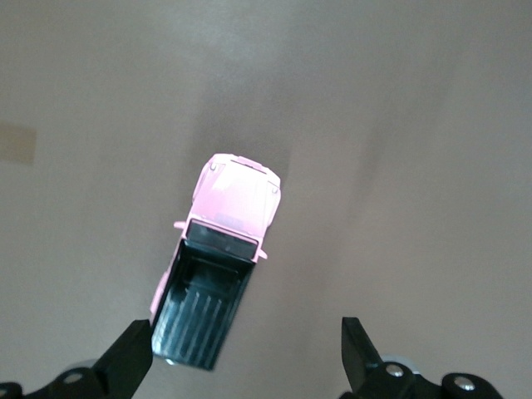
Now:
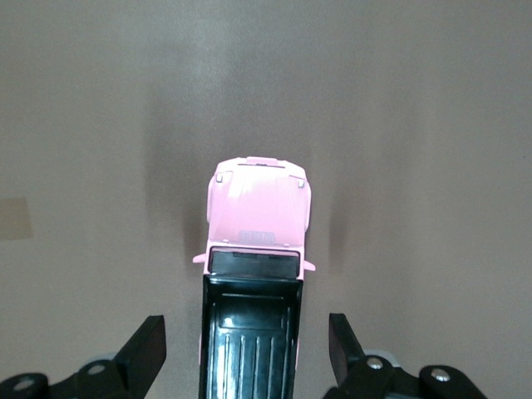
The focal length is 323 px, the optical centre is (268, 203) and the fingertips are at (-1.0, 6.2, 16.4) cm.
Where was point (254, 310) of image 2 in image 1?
[212, 275]
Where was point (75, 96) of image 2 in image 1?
[108, 59]
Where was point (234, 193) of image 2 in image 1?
[221, 182]
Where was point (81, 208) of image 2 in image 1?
[84, 153]
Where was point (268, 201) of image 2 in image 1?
[245, 195]
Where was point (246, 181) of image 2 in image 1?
[233, 175]
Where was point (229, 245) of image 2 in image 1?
[206, 221]
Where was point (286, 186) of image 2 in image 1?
[263, 189]
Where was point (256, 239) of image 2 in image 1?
[228, 223]
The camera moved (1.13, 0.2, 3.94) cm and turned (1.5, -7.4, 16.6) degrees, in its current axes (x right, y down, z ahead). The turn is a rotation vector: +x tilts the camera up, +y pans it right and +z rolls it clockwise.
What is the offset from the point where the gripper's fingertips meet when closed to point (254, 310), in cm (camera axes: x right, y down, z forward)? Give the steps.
Same point in image 1: (212, 275)
Lens distortion: small
Corrected for the turn = (212, 275) rotated by (-1.5, 7.4, -16.6) degrees = (277, 290)
Shift in x = 277 − 254 = 23 px
Pixels from centre = 277 − 268 = 9 px
Depth = (focal length × move right − pixels from centre × move ahead) / shift = (323 × 1.13 − 9 × 3.94) / 23 = (364.99 − 35.46) / 23 = 329.53 / 23 = 14.3 cm
Right of the camera = (x − centre x) × depth / focal length = (254 − 268) × 14.3 / 323 = -0.6 cm
Down from the camera = (y − centre y) × depth / focal length = (310 − 203) × 14.3 / 323 = 4.7 cm
Offset = (right, down, depth) − fingertips = (-0.6, 4.7, 14.3) − (-1.0, 6.2, 16.4) = (0.4, -1.5, -2.1) cm
Would closing now pinch that exact spot? maybe
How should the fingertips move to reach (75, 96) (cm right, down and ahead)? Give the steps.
Same point in image 1: (108, 59)
Lens distortion: small
Corrected for the turn = (108, 59) rotated by (-1.5, 7.4, -16.6) degrees = (128, 119)
Shift in x = 128 − 75 = 53 px
Pixels from centre = 128 − 268 = -140 px
Depth = (focal length × move right − pixels from centre × move ahead) / shift = (323 × 1.13 − (-140) × 3.94) / 53 = (364.99 − (-551.6)) / 53 = 916.59 / 53 = 17.3 cm
Right of the camera ≈ -10.5 cm
Down from the camera ≈ -5.8 cm
Offset = (right, down, depth) − fingertips = (-10.5, -5.8, 17.3) − (-1.0, 6.2, 16.4) = (-9.5, -12.0, 0.9) cm
Would closing now pinch that exact spot? no
